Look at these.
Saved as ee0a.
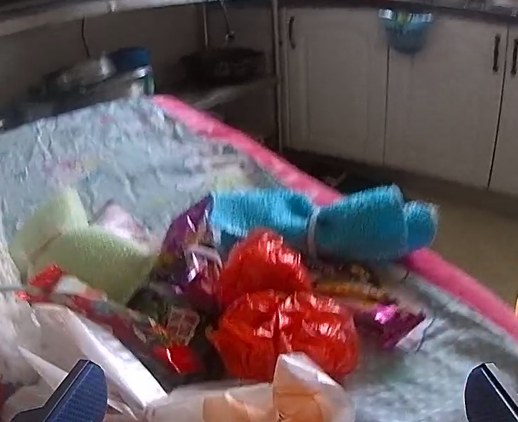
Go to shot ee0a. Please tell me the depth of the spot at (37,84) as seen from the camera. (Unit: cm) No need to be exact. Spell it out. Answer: One hundred eighteen centimetres
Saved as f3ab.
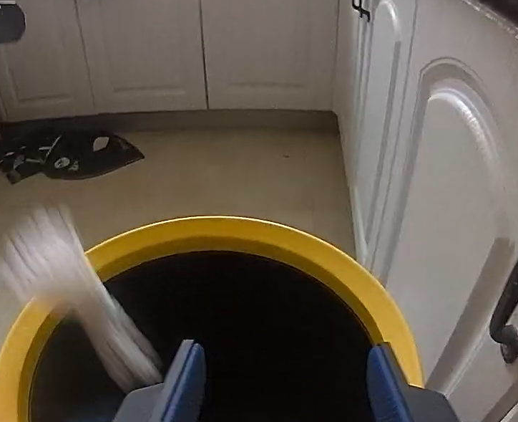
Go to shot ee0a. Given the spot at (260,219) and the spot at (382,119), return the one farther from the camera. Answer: The spot at (382,119)
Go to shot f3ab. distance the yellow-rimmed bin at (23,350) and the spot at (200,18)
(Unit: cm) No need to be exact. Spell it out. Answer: One hundred twenty centimetres
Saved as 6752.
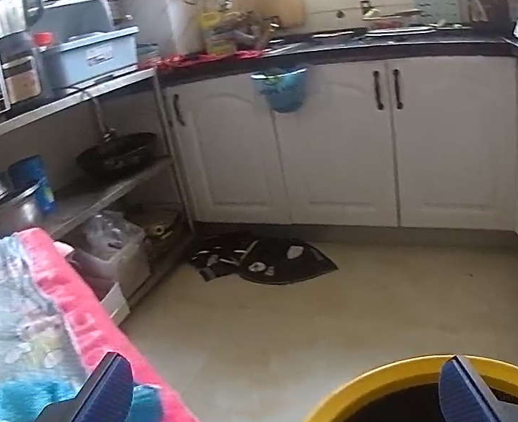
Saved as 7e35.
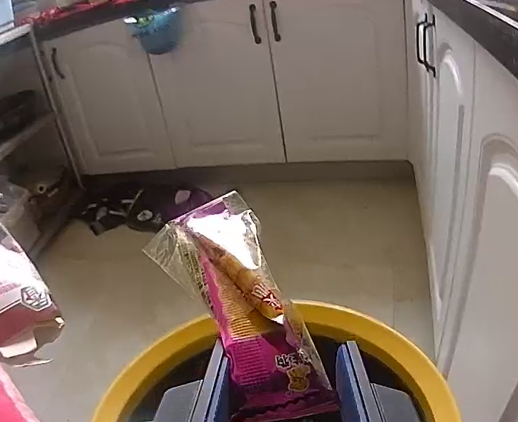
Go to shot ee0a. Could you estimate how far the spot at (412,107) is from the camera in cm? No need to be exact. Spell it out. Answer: One hundred forty-seven centimetres
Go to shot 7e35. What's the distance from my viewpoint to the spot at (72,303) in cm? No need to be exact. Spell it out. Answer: One hundred twenty-one centimetres
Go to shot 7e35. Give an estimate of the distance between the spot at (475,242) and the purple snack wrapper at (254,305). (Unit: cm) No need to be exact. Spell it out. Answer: Forty-four centimetres
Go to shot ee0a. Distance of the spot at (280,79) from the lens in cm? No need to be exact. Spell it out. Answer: One hundred sixty-nine centimetres
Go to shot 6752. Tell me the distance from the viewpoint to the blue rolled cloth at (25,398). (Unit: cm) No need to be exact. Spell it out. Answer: Thirty-one centimetres
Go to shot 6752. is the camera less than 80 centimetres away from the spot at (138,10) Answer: No
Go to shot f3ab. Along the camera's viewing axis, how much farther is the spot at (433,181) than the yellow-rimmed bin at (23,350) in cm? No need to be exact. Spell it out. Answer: Fourteen centimetres
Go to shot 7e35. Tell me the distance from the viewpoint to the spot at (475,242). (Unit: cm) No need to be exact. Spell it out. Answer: Forty-eight centimetres
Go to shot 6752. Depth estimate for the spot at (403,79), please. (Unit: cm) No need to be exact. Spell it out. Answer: One hundred twenty-seven centimetres
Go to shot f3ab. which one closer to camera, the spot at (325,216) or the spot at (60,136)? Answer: The spot at (325,216)
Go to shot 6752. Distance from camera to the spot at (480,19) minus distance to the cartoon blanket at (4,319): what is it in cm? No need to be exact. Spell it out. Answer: Ninety-five centimetres
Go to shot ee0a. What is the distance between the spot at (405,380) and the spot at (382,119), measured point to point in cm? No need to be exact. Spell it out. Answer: One hundred forty-five centimetres
